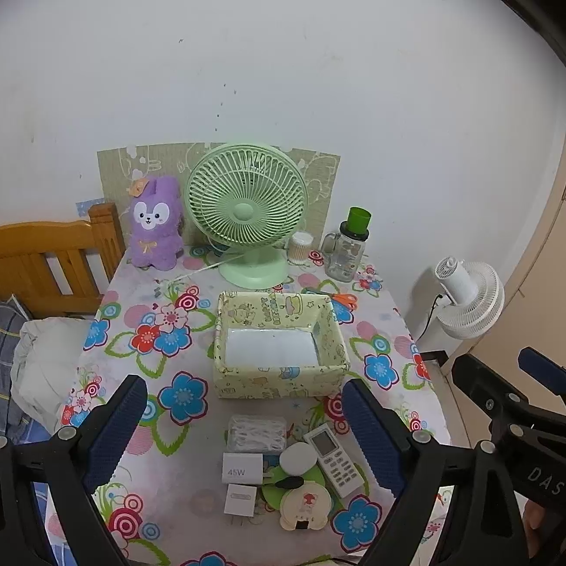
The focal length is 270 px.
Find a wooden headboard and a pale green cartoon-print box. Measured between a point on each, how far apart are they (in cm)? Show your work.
Wooden headboard: at (18, 256), depth ≈ 64.6 cm
Pale green cartoon-print box: at (238, 309), depth ≈ 47.6 cm
Gap in the image plane ≈ 75.9 cm
Depth gap = 64.6 - 47.6 = 17.0 cm
Distance = sqrt(gap in the image plane^2 + depth gap^2) = sqrt(75.9^2 + 17.0^2) = 77.8 cm
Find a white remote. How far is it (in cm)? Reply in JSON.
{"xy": [335, 463], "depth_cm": 33.1}
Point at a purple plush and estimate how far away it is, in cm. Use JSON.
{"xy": [156, 211], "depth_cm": 56.8}
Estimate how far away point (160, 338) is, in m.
0.499
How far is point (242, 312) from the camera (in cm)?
48.2
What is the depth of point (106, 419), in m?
0.080
